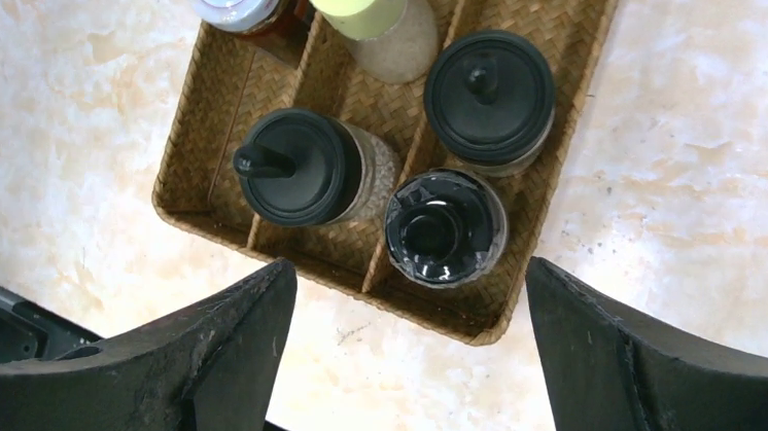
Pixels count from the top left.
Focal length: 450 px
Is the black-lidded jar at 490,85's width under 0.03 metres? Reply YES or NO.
NO
